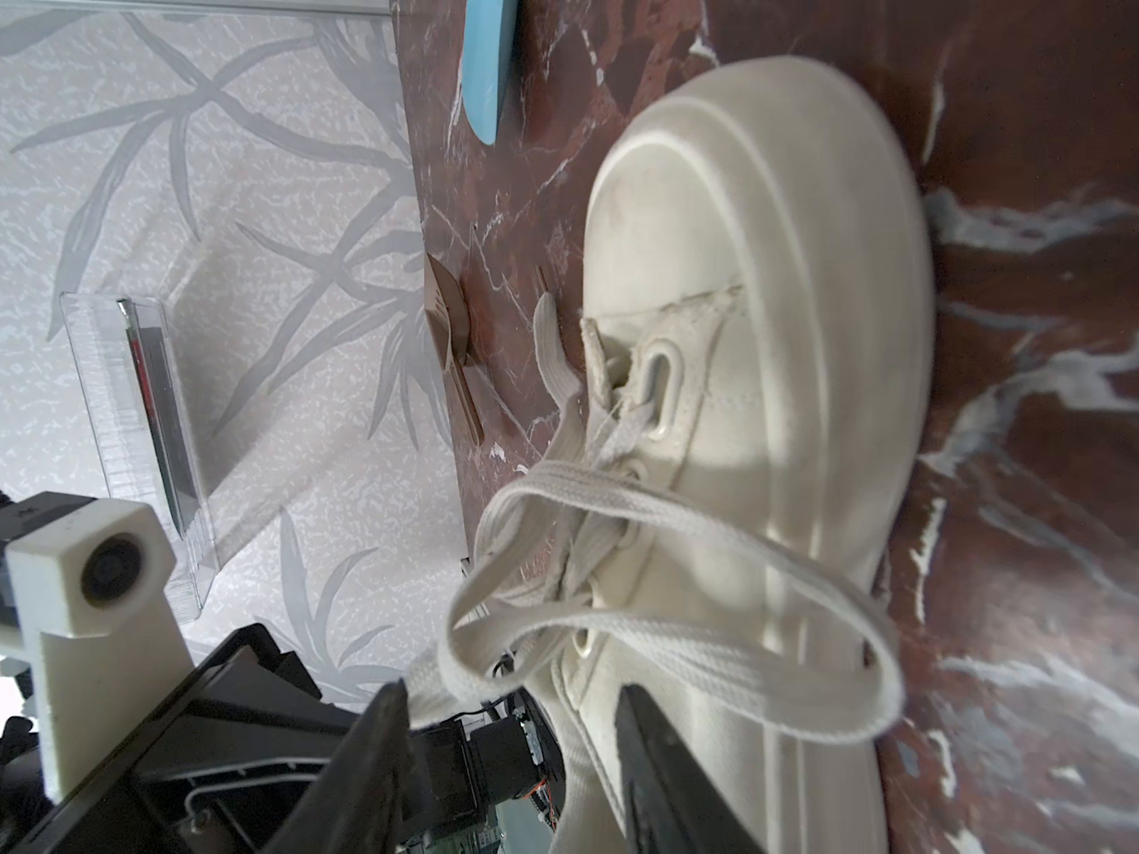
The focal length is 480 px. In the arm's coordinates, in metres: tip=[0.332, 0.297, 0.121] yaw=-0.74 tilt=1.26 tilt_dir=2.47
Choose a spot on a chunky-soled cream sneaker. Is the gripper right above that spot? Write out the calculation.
Chunky-soled cream sneaker: at (719, 499)
Where the gripper would land: (727, 626)
Gap right in the picture ≈ -0.018 m
Gap up in the picture ≈ 0.019 m
Picture right, in the arm's axes = (cos(yaw), sin(yaw)) = (cos(-0.74), sin(-0.74)) = (0.738, -0.674)
Picture up, in the arm's axes = (-sin(yaw), cos(yaw)) = (0.674, 0.738)
Move = gap right × picture right + gap up × picture up = -0.018 × (0.738, -0.674) + 0.019 × (0.674, 0.738) = (0.000, 0.026) m
Goal = tip + move = (0.332, 0.297) + (0.000, 0.026) = (0.332, 0.323) m
Length of the move = √(0.000² + 0.026²) = 0.026 m
Lined up (within 0.02 m)? 0.026 ≥ 0.02, so no
